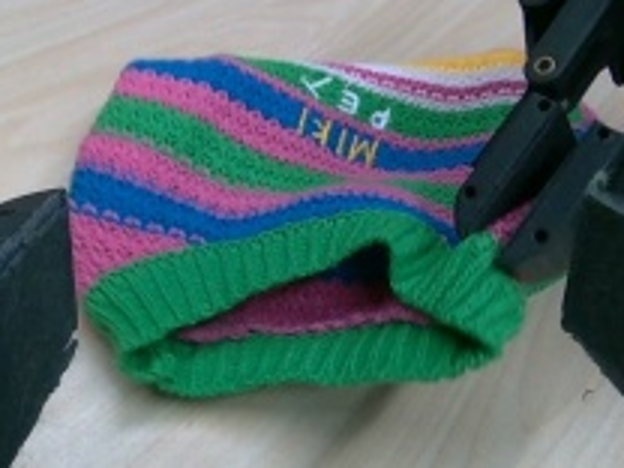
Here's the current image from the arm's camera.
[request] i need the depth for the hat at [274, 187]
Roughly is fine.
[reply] About 208 mm
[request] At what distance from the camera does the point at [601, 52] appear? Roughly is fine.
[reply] About 173 mm
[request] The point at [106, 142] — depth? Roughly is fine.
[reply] About 195 mm
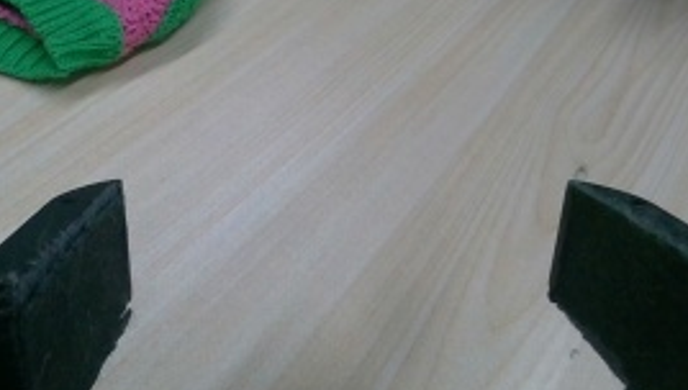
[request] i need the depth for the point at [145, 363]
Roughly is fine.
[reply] About 136 mm
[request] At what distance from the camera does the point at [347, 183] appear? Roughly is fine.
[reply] About 182 mm
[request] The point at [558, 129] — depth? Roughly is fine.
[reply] About 219 mm
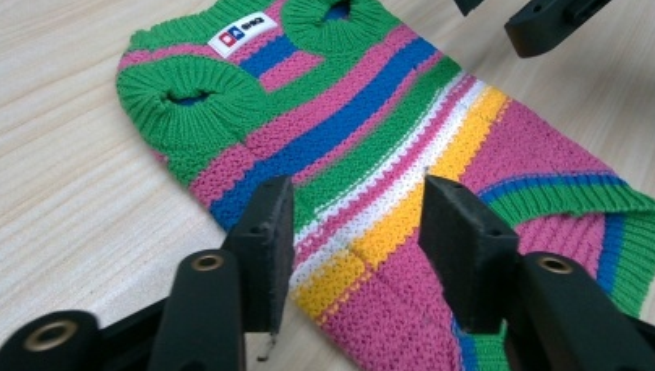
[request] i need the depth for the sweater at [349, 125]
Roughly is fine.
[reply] About 176 mm
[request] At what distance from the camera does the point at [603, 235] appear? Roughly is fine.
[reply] About 173 mm
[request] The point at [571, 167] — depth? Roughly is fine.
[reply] About 182 mm
